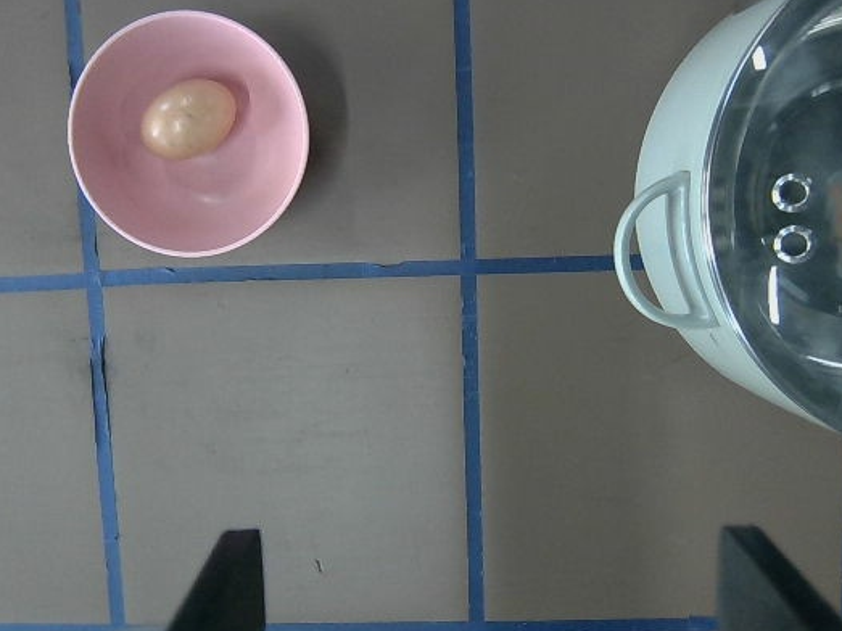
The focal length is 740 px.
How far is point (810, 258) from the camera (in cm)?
40.0
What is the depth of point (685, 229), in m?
0.342
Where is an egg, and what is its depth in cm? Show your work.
Location: (190, 115)
Endpoints: (144, 143), (233, 98)
Apparent size = √((233 - 144)² + (143 - 98)²) = 100 px
Physical size ≈ 5.8 cm
Distance from the camera = focal length · physical size / apparent size = 740 · 5.8 / 100 = 42.9 cm
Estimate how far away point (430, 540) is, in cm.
48.4
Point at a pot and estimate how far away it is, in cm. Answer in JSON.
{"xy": [681, 163], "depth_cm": 34.8}
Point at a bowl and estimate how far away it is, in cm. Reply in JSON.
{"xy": [222, 211], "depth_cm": 45.5}
